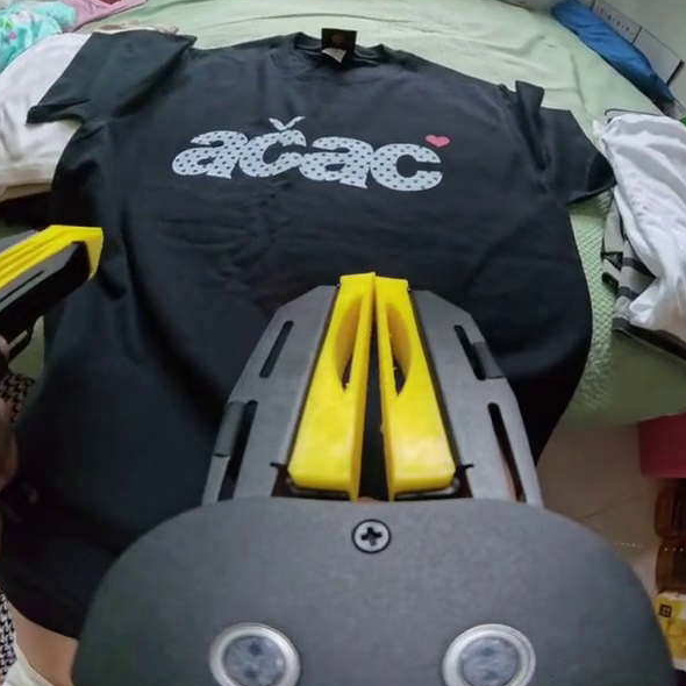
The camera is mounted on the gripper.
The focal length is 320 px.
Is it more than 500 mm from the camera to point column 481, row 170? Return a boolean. false
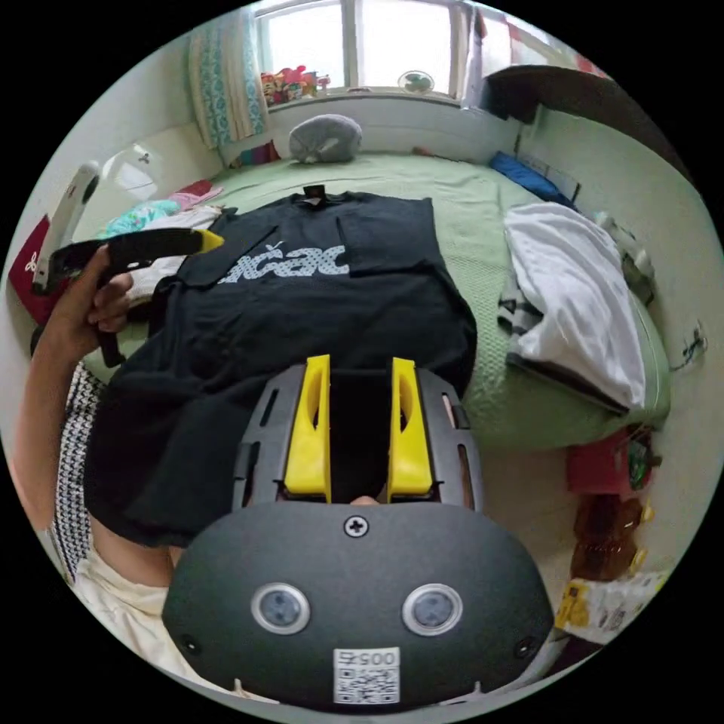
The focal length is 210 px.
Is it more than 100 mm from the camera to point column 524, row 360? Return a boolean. true
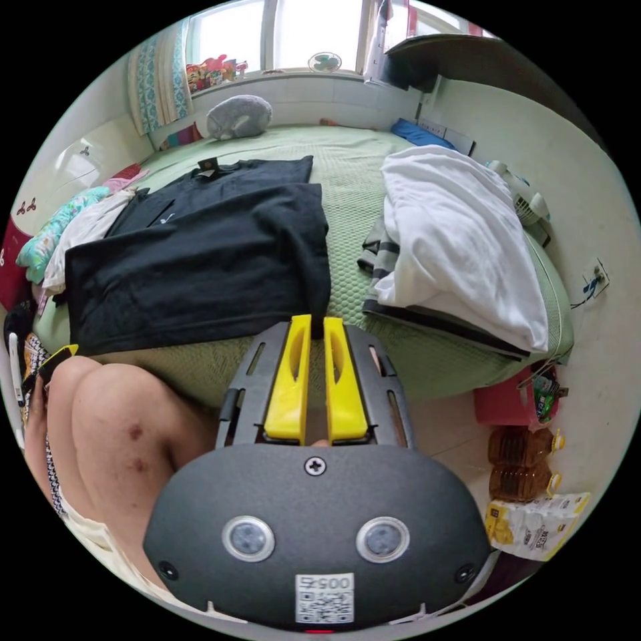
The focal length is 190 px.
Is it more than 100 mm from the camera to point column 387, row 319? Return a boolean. true
